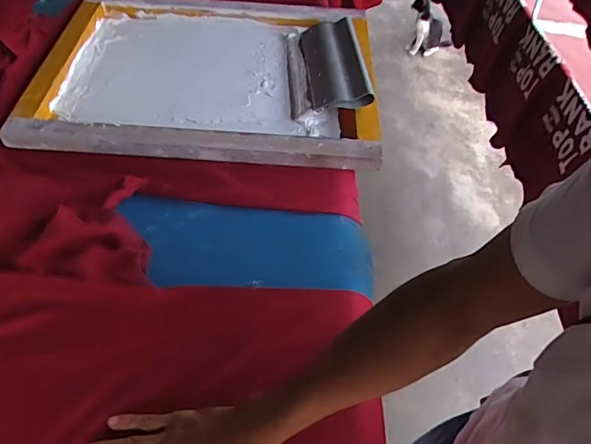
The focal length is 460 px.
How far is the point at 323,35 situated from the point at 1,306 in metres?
0.74

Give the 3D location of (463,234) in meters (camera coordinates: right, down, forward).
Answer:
(0.651, 0.048, 1.798)

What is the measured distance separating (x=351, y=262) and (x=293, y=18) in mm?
667

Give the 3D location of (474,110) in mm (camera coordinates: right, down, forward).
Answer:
(984, -616, 2527)

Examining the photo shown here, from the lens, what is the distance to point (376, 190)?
6.342ft

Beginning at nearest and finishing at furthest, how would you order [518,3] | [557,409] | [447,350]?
[557,409] → [447,350] → [518,3]

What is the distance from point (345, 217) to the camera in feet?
2.29

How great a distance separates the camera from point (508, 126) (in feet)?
5.29

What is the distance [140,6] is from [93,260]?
0.67 m

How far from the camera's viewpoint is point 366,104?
808mm

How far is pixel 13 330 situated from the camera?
1.793 feet

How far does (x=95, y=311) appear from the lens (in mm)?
554

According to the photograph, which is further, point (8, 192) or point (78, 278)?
point (8, 192)

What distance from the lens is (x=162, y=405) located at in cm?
50.8

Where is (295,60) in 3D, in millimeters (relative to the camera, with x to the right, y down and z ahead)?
(-1, -327, 919)

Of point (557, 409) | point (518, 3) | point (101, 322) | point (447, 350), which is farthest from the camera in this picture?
point (518, 3)

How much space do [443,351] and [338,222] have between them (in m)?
0.29

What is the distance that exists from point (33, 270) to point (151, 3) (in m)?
0.68

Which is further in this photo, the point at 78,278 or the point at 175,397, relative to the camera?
the point at 78,278

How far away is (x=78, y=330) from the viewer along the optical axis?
0.54m

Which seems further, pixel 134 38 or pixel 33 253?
pixel 134 38

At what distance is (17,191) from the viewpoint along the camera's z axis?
66.3cm

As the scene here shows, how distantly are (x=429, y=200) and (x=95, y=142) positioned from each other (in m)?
1.57
